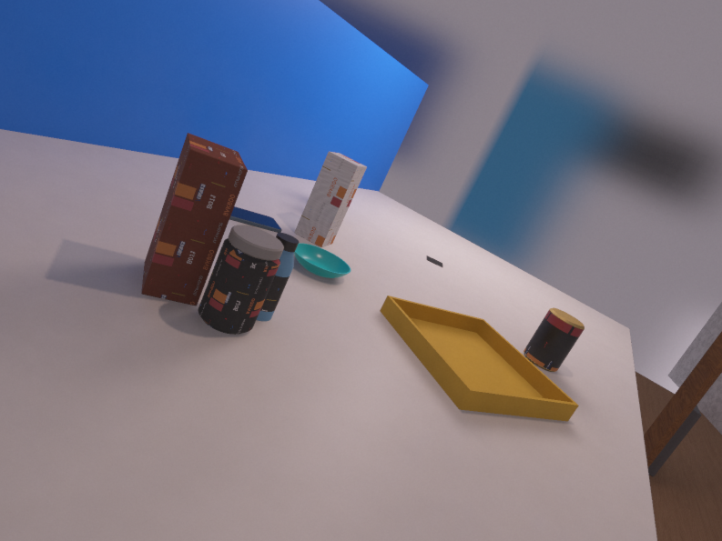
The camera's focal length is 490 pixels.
[request] Need the closer of the box at (330,199) and the tray at (476,363) to the camera.
[reply] tray
[request] From where this photo was taken, how far away is the jar at (240,280) (centimetres)?
[reply] 55.7
[request] Is the surface at (254,179) or is the bowl at (321,261) the farther one from the camera?
[reply] surface at (254,179)
[request] does the camera sit more than 64 centimetres from the surface at (474,311)
Return a boolean.
[reply] true
[request] distance camera the surface at (65,246)
Use centimetres.
[reply] 60.6
[request] For the log: distance between the surface at (254,179) and the tray at (476,363) (centimetres)?
[reply] 85.0
[request] Checking: how far is the box at (330,199) from the jar at (240,280) (centimetres)?
[reply] 51.8
[request] Along the viewing direction, how far away is the surface at (307,265) (centimetres)?
[reply] 87.2
